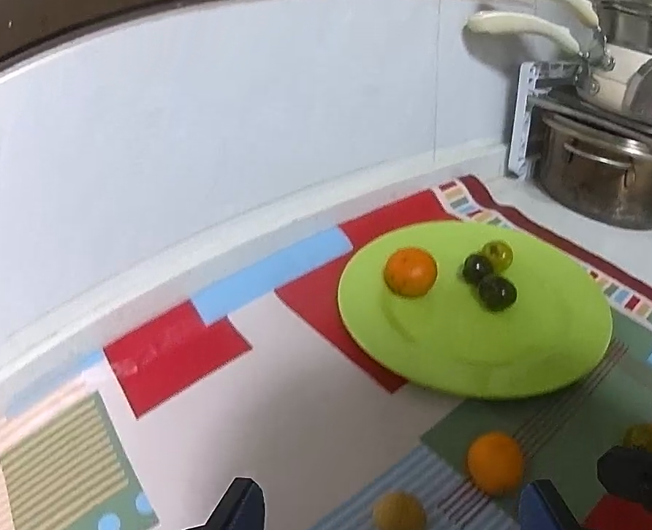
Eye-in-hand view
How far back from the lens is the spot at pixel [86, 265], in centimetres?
32.5
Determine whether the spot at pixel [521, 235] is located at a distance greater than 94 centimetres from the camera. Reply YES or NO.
NO
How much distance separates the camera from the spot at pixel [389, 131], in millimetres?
457
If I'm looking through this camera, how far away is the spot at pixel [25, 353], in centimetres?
30.5
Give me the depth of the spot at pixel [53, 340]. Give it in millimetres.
315
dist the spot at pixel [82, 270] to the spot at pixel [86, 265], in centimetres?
0.6
